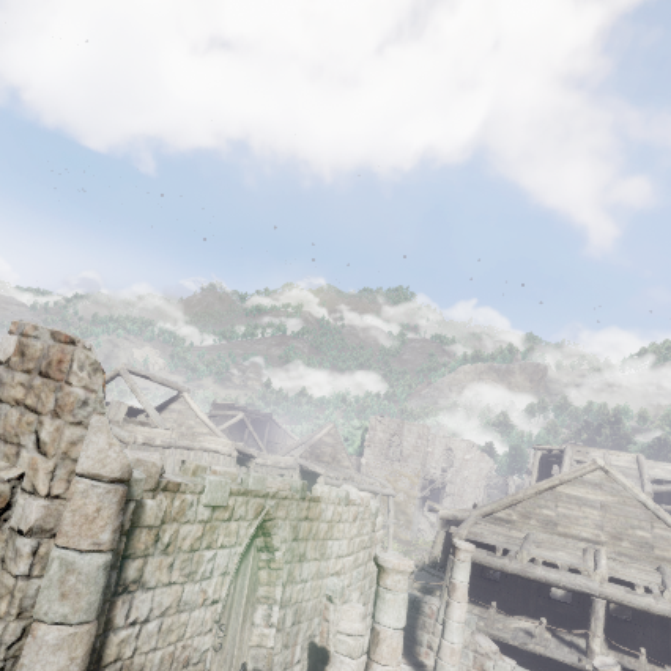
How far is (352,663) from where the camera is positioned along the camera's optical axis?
11171 mm

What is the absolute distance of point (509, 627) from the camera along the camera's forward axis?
17690 millimetres

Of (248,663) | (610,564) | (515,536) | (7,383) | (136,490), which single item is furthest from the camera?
(515,536)

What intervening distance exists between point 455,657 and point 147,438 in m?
15.1

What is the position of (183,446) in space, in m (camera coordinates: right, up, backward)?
(-7.54, -5.58, -24.05)

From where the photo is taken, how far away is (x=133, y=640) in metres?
6.02

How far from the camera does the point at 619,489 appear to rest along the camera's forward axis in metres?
19.3

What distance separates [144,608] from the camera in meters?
6.16

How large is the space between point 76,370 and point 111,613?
123 inches

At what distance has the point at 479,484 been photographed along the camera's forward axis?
70.8 meters

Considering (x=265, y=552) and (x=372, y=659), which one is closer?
(x=372, y=659)

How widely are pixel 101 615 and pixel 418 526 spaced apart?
168 feet

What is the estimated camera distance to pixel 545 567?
17.4 meters

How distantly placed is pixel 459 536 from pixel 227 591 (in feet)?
42.2

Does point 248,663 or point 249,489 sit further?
point 248,663

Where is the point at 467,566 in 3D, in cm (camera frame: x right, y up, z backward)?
(348, -627, -1371)

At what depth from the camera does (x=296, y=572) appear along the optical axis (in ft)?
33.2

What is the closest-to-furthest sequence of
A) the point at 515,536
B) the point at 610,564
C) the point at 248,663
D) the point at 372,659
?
the point at 372,659 < the point at 248,663 < the point at 610,564 < the point at 515,536

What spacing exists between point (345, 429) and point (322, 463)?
24383 millimetres

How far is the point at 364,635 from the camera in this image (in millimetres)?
11868

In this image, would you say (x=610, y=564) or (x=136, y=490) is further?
(x=610, y=564)

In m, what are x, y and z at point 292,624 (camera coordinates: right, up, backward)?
(-0.91, -5.94, -10.04)

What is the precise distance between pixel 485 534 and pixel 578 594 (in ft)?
11.6
